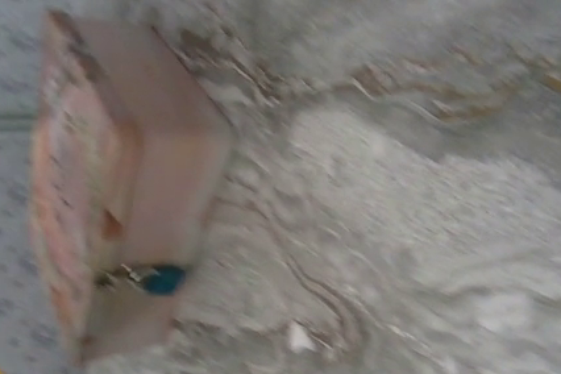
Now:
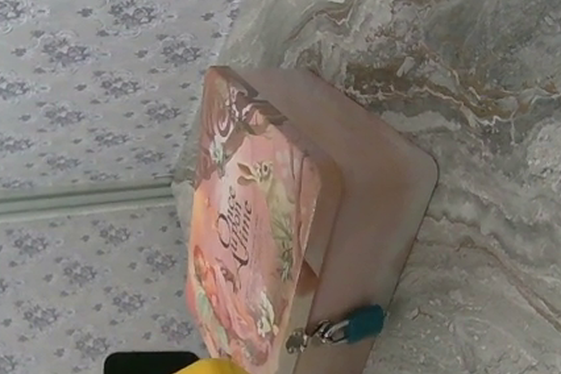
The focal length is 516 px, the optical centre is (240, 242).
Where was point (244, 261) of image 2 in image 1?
[68, 204]
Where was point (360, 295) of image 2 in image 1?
[166, 244]
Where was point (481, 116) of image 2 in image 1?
[265, 97]
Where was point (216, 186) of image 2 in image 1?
[50, 129]
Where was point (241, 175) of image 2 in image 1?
[67, 123]
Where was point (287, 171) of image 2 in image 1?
[97, 127]
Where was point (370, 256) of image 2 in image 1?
[173, 210]
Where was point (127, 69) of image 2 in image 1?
out of view
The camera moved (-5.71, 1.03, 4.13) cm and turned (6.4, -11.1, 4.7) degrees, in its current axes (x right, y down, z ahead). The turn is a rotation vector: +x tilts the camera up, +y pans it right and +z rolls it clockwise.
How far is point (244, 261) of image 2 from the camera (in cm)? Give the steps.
In image 1: (68, 204)
Lens distortion: small
Without the rotation = (68, 204) rotated by (-6.4, 11.1, -4.7) degrees = (174, 272)
Shift in x = 174 - 244 = -70 px
Pixels from centre = 174 - 240 = -66 px
Depth = (focal length * move right - pixels from centre * move ahead) / shift = (516 * (-5.71) - (-66) * 4.13) / (-70) = (-2946.36 - (-272.58)) / (-70) = -2673.78 / (-70) = 38.2 cm
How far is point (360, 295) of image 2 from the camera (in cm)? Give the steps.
In image 1: (166, 244)
Lens distortion: small
Without the rotation = (166, 244) rotated by (-6.4, 11.1, -4.7) degrees = (269, 304)
Shift in x = 269 - 360 = -91 px
Pixels from centre = 269 - 240 = 29 px
Depth = (focal length * move right - pixels from centre * move ahead) / shift = (516 * (-5.71) - 29 * 4.13) / (-91) = (-2946.36 - 119.77) / (-91) = -3066.13 / (-91) = 33.7 cm
